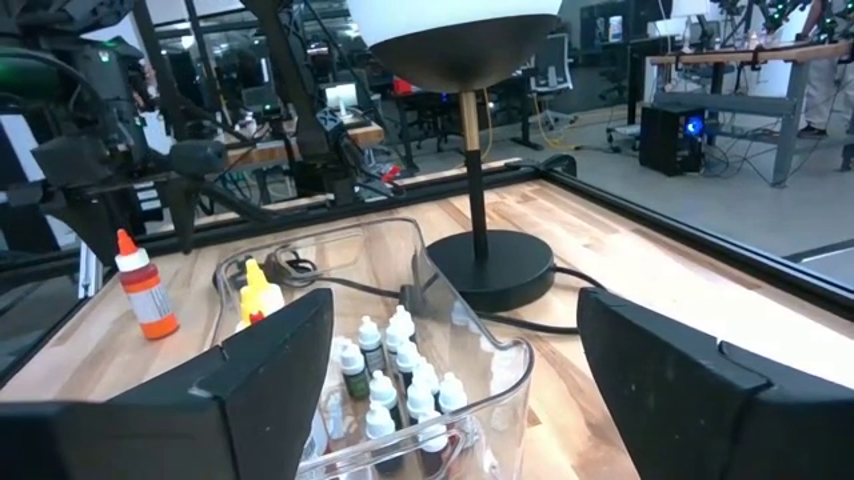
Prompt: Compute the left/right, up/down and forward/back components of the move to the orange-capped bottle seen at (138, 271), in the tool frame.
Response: left 30.4 cm, down 12.6 cm, forward 30.1 cm

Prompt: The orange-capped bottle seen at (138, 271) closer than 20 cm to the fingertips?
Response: nope

